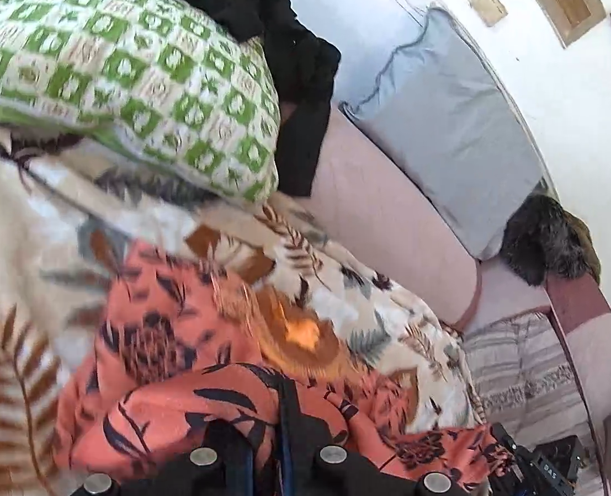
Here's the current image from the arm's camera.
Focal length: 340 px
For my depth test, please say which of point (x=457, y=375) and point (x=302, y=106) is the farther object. Point (x=457, y=375)
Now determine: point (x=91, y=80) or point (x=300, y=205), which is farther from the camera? Point (x=300, y=205)
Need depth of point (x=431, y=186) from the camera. 78.3 centimeters
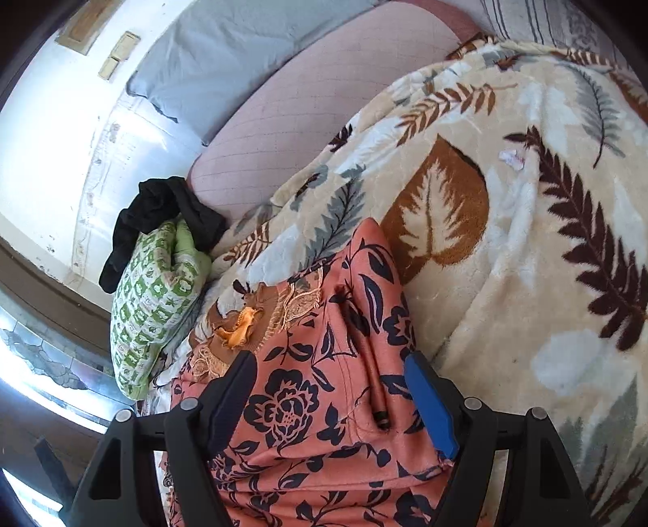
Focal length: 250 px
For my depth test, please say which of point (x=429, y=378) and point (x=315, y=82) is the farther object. Point (x=315, y=82)
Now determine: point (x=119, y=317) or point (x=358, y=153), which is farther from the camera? Point (x=119, y=317)
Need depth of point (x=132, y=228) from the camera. 49.5 centimeters
